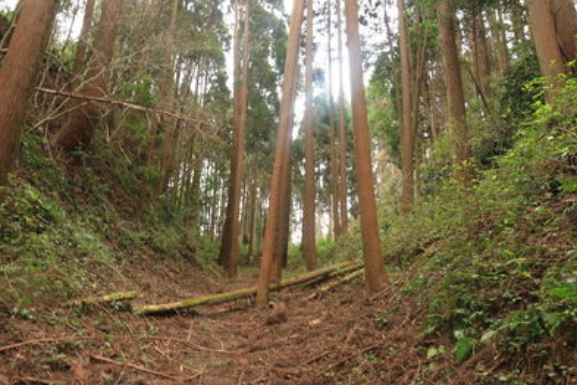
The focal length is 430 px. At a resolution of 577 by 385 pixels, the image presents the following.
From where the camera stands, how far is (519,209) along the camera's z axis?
4201mm

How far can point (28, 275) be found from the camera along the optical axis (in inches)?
172

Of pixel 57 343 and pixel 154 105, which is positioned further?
pixel 154 105

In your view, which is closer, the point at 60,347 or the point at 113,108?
the point at 60,347

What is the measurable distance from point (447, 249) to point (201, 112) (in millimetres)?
6806

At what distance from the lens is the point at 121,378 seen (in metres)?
3.71

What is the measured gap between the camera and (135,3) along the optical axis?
11506 mm

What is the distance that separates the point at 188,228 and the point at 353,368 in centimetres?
1312

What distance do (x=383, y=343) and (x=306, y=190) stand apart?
1027 cm

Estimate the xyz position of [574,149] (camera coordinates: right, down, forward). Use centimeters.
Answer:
(271, -42, 396)

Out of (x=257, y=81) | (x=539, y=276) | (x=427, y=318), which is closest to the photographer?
(x=539, y=276)

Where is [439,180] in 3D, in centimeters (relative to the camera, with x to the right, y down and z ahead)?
(418, -38, 1175)

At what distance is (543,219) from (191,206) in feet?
52.5

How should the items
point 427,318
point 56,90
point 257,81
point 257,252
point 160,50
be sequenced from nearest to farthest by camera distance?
point 427,318 < point 56,90 < point 160,50 < point 257,81 < point 257,252

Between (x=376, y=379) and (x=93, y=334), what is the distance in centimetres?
269

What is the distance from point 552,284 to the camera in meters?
2.91

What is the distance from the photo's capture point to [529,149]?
188 inches

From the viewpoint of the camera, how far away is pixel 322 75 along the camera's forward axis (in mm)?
20092

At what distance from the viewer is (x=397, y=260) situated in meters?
7.43

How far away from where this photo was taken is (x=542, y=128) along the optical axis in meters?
5.24

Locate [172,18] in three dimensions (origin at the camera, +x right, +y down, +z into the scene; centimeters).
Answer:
(-402, -607, 1448)

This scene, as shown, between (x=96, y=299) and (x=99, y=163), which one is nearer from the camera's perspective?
(x=96, y=299)

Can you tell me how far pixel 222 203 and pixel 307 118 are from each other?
16288mm
